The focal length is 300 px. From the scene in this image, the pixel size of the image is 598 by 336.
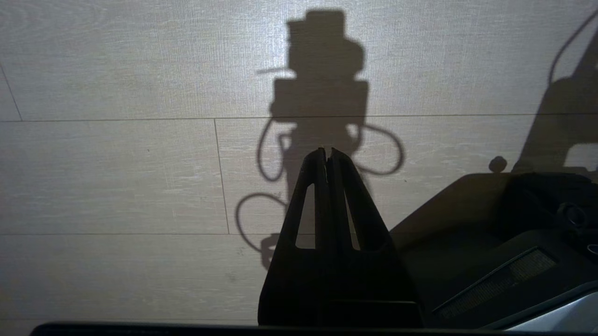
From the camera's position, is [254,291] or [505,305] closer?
[505,305]

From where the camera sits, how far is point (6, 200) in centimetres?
49.5

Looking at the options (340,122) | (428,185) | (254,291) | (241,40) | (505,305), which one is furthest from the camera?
(254,291)

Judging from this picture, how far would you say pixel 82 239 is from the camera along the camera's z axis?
1.705ft

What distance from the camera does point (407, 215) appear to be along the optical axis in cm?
48.8

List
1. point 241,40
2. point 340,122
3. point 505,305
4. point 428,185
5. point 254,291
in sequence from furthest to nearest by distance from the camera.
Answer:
point 254,291
point 428,185
point 340,122
point 241,40
point 505,305

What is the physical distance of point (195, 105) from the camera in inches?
16.79

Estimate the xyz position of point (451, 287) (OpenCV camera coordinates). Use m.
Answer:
(0.161, 0.125, 0.320)

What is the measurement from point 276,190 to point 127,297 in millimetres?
371

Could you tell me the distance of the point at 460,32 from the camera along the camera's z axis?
38.6 cm

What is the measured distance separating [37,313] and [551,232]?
854 millimetres

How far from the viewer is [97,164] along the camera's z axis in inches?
18.29

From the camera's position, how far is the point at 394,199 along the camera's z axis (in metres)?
0.478

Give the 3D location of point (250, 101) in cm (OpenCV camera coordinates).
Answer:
(-6.9, -9.6, 42.3)

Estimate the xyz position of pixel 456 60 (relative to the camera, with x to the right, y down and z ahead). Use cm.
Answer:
(20.7, -14.5, 40.0)

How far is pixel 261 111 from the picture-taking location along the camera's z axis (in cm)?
42.8

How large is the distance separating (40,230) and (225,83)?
425 millimetres

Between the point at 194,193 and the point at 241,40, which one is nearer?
the point at 241,40

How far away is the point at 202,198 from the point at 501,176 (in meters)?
0.467

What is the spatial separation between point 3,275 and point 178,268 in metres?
0.336

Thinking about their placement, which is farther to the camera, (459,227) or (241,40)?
(459,227)

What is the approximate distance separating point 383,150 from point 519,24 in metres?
0.230

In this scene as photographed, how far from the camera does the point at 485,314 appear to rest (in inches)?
10.76
